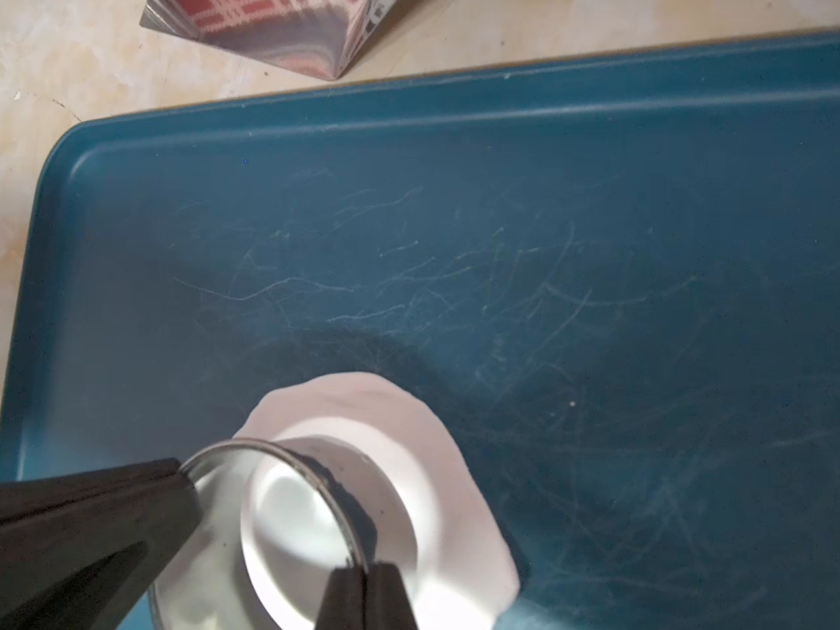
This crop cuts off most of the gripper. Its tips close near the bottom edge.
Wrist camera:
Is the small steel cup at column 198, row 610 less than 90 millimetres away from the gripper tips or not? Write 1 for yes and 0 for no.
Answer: 1
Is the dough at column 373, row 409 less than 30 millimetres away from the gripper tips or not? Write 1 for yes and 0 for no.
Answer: 0
